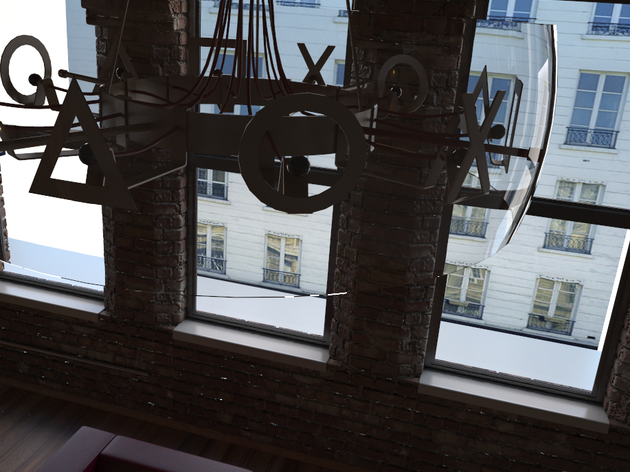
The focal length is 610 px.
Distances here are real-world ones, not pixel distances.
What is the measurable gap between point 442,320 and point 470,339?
0.59 ft

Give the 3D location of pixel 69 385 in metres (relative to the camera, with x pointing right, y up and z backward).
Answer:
(-1.62, -0.98, -4.03)

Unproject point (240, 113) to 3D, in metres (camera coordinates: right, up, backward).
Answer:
(-0.06, 0.09, -0.45)

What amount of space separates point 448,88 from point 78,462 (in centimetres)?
273

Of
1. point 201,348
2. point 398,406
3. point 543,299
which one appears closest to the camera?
point 543,299

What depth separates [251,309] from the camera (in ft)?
12.0

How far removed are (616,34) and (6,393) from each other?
4.15 m

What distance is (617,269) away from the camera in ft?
9.89

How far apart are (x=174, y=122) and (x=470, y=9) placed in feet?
8.08

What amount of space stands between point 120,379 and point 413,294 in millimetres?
1986

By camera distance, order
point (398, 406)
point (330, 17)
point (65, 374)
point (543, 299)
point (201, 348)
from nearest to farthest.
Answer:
point (330, 17) < point (543, 299) < point (398, 406) < point (201, 348) < point (65, 374)

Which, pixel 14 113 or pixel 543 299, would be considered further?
pixel 543 299

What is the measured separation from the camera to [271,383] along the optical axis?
358 centimetres

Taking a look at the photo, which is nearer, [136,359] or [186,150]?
[186,150]

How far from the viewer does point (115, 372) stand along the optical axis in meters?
3.88

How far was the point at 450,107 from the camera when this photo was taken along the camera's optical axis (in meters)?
0.51

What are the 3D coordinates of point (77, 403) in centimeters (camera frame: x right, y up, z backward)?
(-157, -110, -402)

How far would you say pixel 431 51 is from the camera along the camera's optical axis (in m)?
0.49

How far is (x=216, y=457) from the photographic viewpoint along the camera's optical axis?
366cm

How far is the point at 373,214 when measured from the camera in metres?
0.51

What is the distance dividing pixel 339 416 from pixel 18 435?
195cm

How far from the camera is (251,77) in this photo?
0.45 metres

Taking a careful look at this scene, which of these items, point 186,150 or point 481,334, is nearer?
point 186,150
